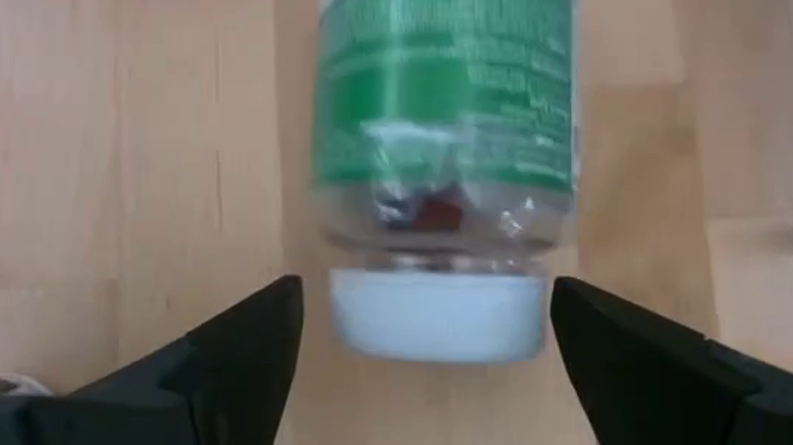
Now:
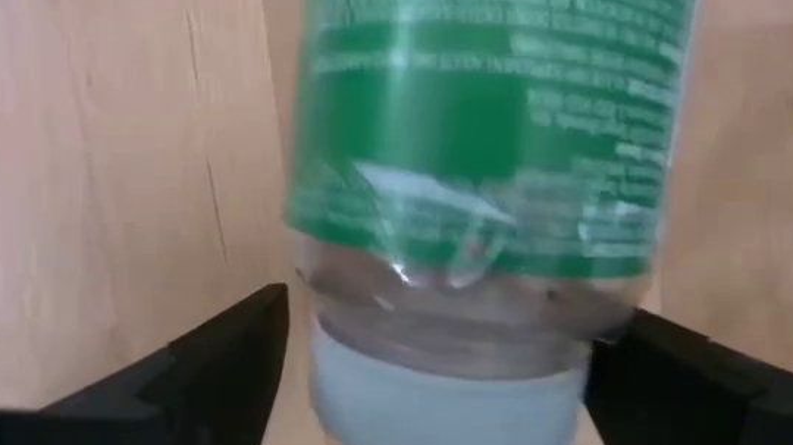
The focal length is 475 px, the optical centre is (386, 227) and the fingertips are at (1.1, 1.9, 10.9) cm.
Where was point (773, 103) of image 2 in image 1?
[653, 141]
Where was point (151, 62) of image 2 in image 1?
[182, 79]
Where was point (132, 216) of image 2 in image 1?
[147, 200]
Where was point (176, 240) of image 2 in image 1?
[184, 221]
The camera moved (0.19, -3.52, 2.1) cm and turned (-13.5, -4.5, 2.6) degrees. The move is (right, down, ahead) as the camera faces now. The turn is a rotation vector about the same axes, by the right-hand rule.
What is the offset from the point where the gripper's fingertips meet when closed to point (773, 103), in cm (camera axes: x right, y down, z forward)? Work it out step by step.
Same point in image 1: (653, 141)
Lens distortion: small
Corrected for the turn = (653, 141) rotated by (13.5, 4.5, -2.6) degrees = (722, -5)
Parallax in y = -5 - 103 = -108 px
Pixels from centre = -5 - 227 = -232 px
Depth = (focal length × move down - pixels from centre × move ahead) / parallax = (475 × (-3.52) - (-232) × 2.1) / (-108) = (-1672 - (-487.2)) / (-108) = -1184.8 / (-108) = 11.0 cm
Right of the camera = (x - centre x) × depth / focal length = (773 - 386) × 11.0 / 475 = 9.0 cm
Down from the camera = (y - centre y) × depth / focal length = (103 - 227) × 11.0 / 475 = -2.9 cm
Offset = (right, down, depth) - fingertips = (9.0, -2.9, 11.0) - (1.1, 1.9, 10.9) = (7.9, -4.8, 0.1) cm
Between the fingers? no
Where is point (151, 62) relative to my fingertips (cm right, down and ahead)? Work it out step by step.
Same point in image 1: (182, 79)
Lens distortion: small
Corrected for the turn = (182, 79) rotated by (13.5, 4.5, -2.6) degrees = (196, -39)
Parallax in y = -39 - 62 = -101 px
Pixels from centre = -39 - 227 = -266 px
Depth = (focal length × move down - pixels from centre × move ahead) / parallax = (475 × (-3.52) - (-266) × 2.1) / (-101) = (-1672 - (-558.6)) / (-101) = -1113.4 / (-101) = 11.0 cm
Right of the camera = (x - centre x) × depth / focal length = (151 - 386) × 11.0 / 475 = -5.4 cm
Down from the camera = (y - centre y) × depth / focal length = (62 - 227) × 11.0 / 475 = -3.8 cm
Offset = (right, down, depth) - fingertips = (-5.4, -3.8, 11.0) - (1.1, 1.9, 10.9) = (-6.5, -5.7, 0.1) cm
Between the fingers? no
